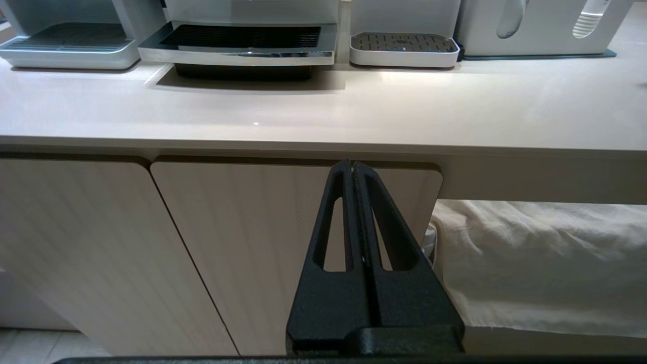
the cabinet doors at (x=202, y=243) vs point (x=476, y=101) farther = cabinet doors at (x=202, y=243)
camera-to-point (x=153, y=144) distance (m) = 0.432
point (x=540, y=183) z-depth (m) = 0.455
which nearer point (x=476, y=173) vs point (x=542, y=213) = point (x=476, y=173)
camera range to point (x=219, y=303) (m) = 0.728
